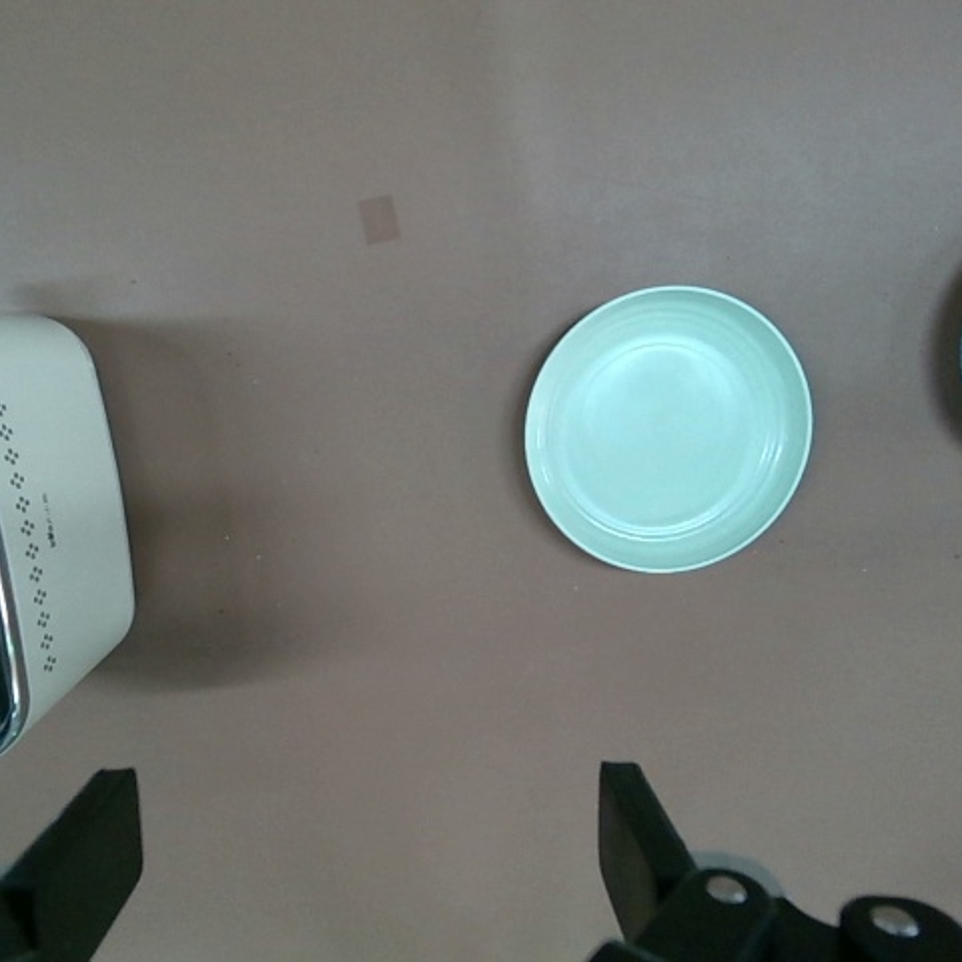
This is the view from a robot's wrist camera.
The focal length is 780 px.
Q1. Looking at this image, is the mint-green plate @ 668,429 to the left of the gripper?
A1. No

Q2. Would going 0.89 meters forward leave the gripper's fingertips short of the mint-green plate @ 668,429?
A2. No

